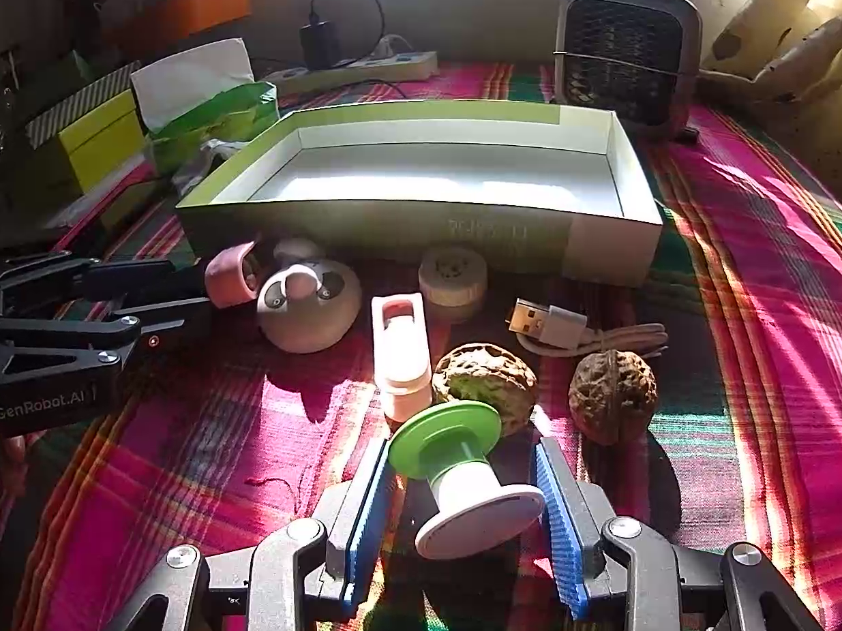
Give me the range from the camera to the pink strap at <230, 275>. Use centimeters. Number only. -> 15
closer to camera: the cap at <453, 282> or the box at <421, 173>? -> cap
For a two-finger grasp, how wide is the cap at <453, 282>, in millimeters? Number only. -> 26
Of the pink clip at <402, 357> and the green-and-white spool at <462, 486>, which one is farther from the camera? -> pink clip
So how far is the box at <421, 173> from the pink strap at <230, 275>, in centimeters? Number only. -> 15
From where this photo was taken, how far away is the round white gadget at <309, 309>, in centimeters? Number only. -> 15
